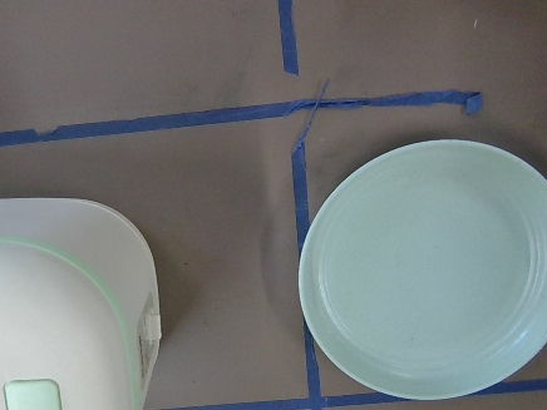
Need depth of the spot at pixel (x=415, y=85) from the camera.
Approximately 421 mm.
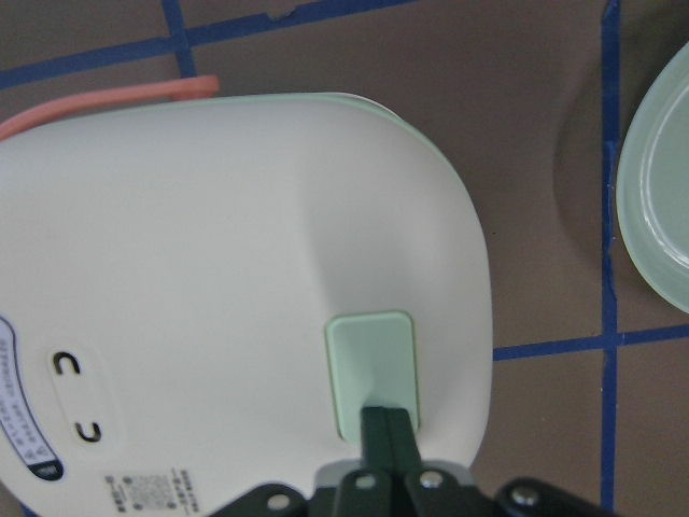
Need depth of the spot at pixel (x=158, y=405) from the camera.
Approximately 155 mm.
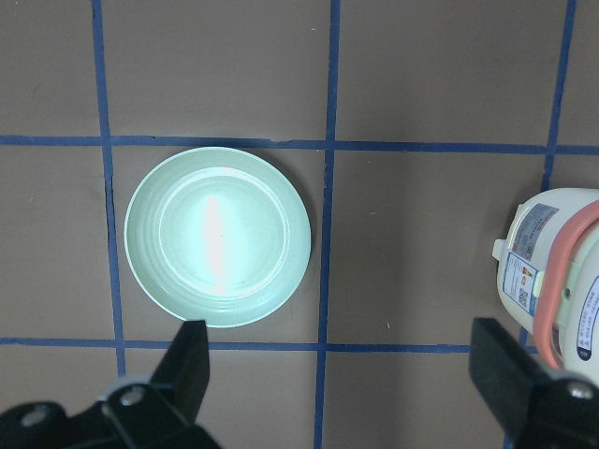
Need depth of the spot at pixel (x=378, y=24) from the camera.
Approximately 455 mm.
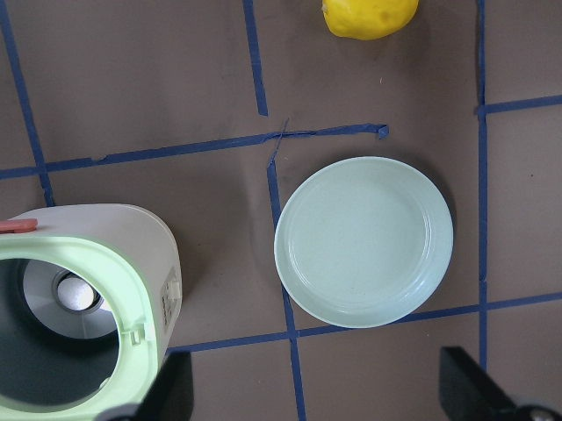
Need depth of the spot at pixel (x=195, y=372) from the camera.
Approximately 502 mm.
